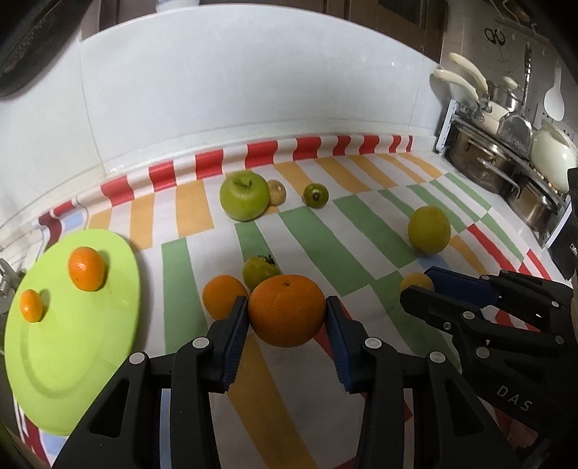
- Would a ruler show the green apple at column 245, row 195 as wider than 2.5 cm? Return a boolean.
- True
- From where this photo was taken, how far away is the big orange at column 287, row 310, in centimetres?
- ~10.1 cm.
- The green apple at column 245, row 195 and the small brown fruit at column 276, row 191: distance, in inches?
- ~1.8 in.
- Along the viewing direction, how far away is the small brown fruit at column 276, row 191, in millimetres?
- ~231 mm.
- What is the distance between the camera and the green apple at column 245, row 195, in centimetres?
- ~19.6 cm.
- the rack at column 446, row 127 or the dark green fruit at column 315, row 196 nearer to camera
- The dark green fruit.
